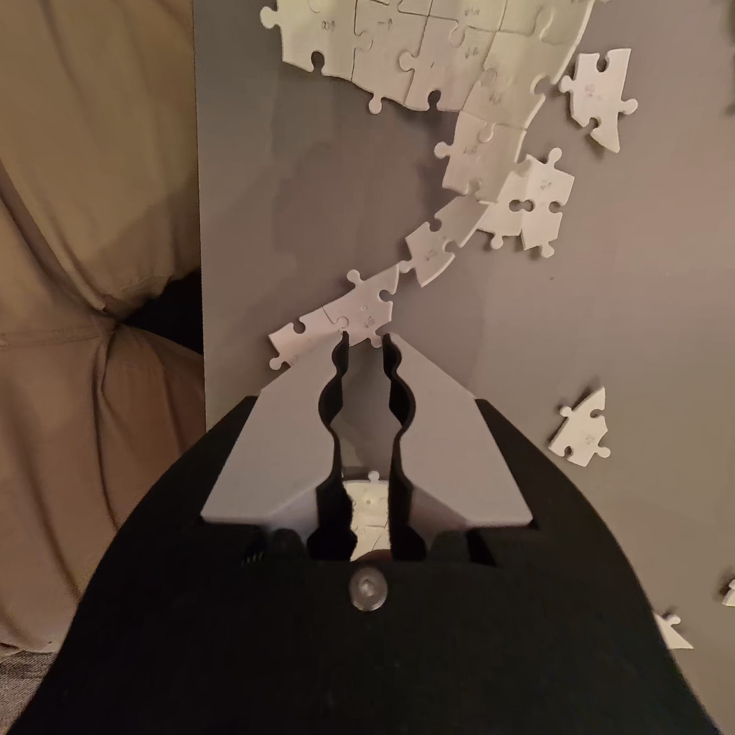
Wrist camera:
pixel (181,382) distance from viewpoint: 23.7 centimetres
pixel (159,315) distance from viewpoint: 28.4 centimetres
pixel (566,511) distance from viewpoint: 6.5 centimetres
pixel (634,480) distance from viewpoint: 17.8 centimetres
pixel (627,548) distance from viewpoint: 18.5 centimetres
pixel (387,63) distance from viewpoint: 13.2 centimetres
